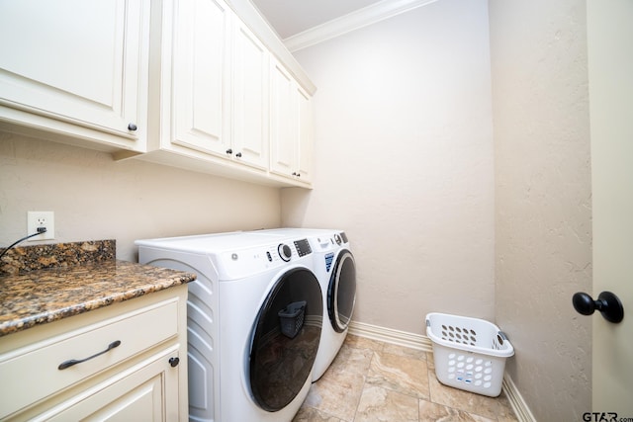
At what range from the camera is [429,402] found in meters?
1.24

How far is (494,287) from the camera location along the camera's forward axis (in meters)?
1.54

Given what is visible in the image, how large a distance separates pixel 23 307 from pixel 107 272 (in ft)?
1.16

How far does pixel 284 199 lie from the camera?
2297 millimetres

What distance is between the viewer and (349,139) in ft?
6.54

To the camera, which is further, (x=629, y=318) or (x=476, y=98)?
(x=476, y=98)

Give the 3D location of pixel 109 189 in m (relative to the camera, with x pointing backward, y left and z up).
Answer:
(-1.05, 1.01, 0.11)

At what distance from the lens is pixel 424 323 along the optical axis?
1.73m

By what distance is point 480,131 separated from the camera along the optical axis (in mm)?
1569

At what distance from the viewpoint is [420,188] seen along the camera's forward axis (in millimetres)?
1739

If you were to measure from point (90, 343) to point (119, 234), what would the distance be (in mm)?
711

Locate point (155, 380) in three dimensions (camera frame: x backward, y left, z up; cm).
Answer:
(-70, 52, -55)

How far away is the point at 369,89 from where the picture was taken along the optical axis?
6.31ft

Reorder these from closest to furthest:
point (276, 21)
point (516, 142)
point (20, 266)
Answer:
point (20, 266)
point (516, 142)
point (276, 21)

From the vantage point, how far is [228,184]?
170 cm

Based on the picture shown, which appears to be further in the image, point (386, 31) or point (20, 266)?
point (386, 31)

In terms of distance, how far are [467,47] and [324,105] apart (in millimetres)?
1170

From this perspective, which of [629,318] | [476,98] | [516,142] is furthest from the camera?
[476,98]

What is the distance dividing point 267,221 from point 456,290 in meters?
1.70

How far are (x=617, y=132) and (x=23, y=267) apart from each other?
6.05ft

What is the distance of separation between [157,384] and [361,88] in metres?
2.29

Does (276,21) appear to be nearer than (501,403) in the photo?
No

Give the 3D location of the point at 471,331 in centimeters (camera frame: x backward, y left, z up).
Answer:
(-156, -112, -88)
